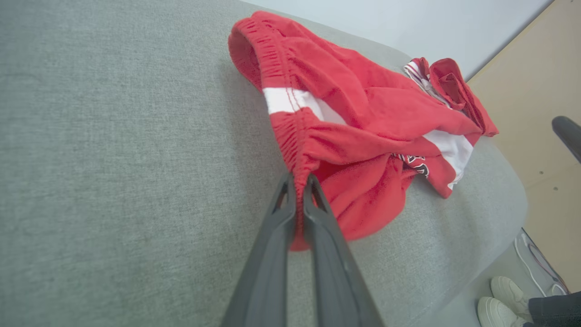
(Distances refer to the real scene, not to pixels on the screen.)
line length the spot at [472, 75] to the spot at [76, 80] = 156.6 centimeters
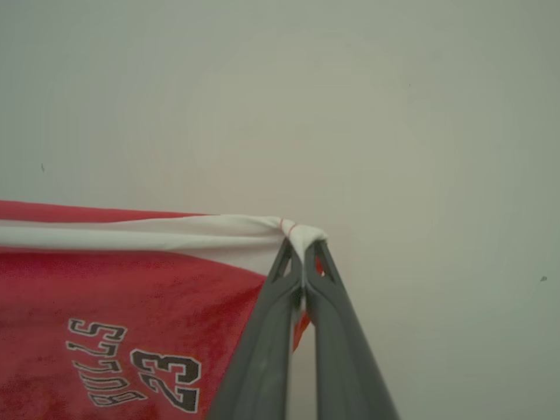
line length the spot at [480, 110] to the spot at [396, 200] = 11.4 centimeters
